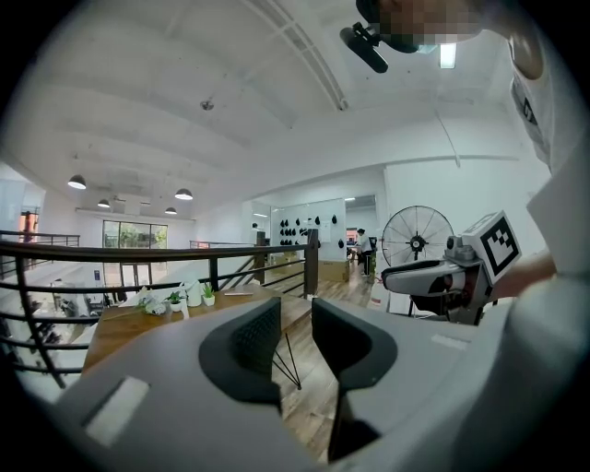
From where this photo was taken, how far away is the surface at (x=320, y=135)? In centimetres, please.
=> I'd say 223.9 centimetres.
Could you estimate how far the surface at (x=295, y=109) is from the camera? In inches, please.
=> Looks like 86.0 inches.
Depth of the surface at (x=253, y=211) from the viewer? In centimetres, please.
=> 433.2 centimetres, roughly.
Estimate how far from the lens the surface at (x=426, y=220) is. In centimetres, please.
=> Looks like 121.2 centimetres.
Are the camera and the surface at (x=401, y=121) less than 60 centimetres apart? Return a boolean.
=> False
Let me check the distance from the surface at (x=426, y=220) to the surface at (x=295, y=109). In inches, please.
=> 113.3 inches or so.
